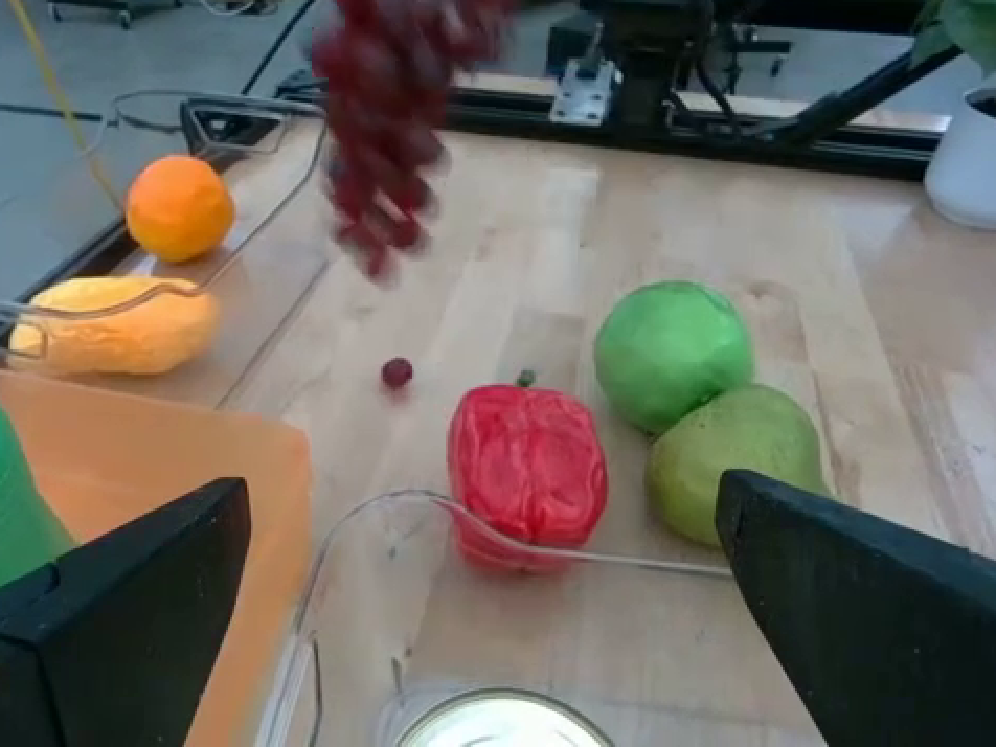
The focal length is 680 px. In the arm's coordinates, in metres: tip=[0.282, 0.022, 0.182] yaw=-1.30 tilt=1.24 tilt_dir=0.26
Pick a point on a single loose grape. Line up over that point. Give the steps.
Single loose grape: at (396, 371)
Going straight down, the gripper lands: below the image
Error right in the image ≈ -0.020 m
Error up in the image ≈ 0.245 m
Image right, in the arm's axes = (cos(yaw), sin(yaw)) = (cos(-1.30), sin(-1.30)) = (0.267, -0.964)
Image up, in the arm's axes = (-sin(yaw), cos(yaw)) = (0.964, 0.267)
Move = error right × image right + error up × image up = -0.020 × (0.267, -0.964) + 0.245 × (0.964, 0.267) = (0.231, 0.085) m
New position = tip + move = (0.282, 0.022) + (0.231, 0.085) = (0.513, 0.107) m
Length of the move = √(0.231² + 0.085²) = 0.246 m
Already lined up (within 0.02 m)? 0.246 ≥ 0.02, so no
